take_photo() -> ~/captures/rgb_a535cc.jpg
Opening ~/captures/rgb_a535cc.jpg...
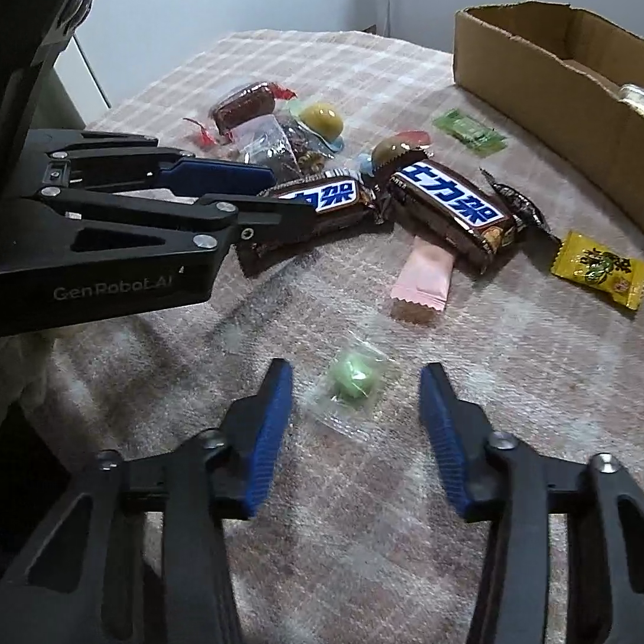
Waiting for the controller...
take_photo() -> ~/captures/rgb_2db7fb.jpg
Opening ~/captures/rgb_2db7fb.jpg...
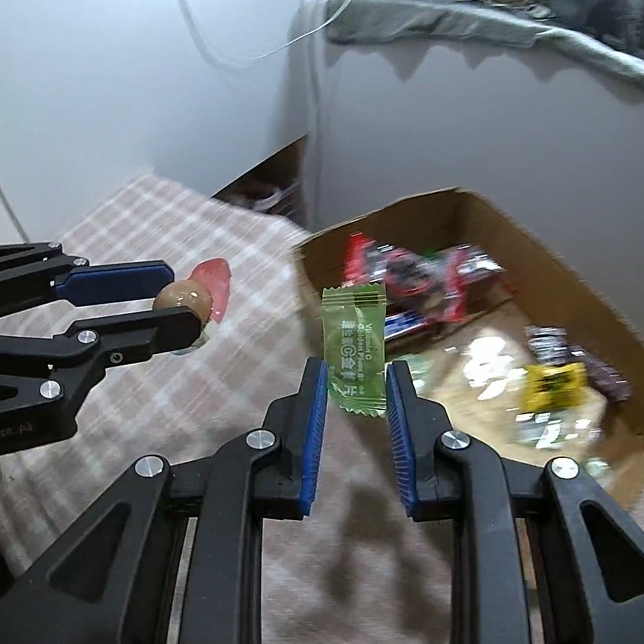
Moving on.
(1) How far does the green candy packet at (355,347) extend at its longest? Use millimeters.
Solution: 46 millimetres
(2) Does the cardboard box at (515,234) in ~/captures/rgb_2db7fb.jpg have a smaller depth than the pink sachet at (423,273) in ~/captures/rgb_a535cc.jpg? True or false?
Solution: False
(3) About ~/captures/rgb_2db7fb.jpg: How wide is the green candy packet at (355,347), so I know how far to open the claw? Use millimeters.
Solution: 21 millimetres
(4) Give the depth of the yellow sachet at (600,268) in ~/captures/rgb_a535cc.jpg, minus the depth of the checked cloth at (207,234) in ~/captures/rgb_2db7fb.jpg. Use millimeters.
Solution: -214 millimetres
